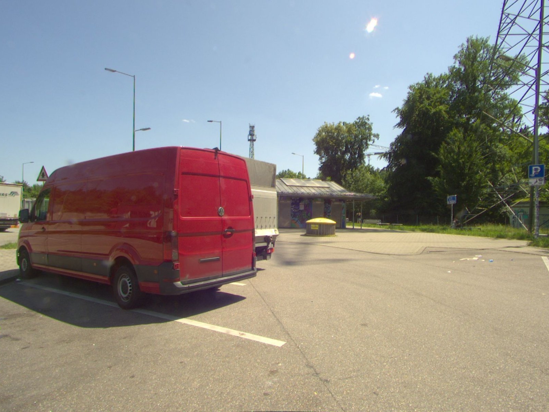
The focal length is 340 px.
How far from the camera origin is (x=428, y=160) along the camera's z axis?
5163cm

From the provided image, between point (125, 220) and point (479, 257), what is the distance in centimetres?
1187

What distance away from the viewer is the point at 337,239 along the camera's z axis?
19023 mm

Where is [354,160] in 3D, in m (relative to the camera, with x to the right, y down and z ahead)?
(14.62, -8.00, 61.74)

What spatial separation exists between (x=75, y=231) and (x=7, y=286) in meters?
2.22

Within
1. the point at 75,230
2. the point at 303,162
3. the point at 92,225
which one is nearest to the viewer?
the point at 92,225

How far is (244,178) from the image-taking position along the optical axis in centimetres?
610

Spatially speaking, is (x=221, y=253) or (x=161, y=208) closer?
(x=161, y=208)

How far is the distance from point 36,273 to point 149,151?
5190 mm

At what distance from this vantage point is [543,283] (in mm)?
7330

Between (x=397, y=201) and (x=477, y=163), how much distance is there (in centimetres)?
2521

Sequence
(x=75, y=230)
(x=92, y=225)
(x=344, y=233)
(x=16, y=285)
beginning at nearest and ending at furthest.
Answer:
(x=92, y=225), (x=75, y=230), (x=16, y=285), (x=344, y=233)

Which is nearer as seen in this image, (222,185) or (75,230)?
(222,185)

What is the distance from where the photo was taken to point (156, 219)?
5036mm

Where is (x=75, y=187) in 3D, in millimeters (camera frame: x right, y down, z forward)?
(-3959, -355, 6749)

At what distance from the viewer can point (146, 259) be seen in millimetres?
5138

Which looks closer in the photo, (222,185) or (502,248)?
(222,185)

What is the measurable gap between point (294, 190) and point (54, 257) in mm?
23009

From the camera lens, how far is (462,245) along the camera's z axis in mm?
16303

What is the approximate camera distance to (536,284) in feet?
23.7

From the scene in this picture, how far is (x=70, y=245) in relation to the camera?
6.66m

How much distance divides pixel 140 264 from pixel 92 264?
155 centimetres

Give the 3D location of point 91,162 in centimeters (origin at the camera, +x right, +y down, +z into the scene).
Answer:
(-354, -81, 657)
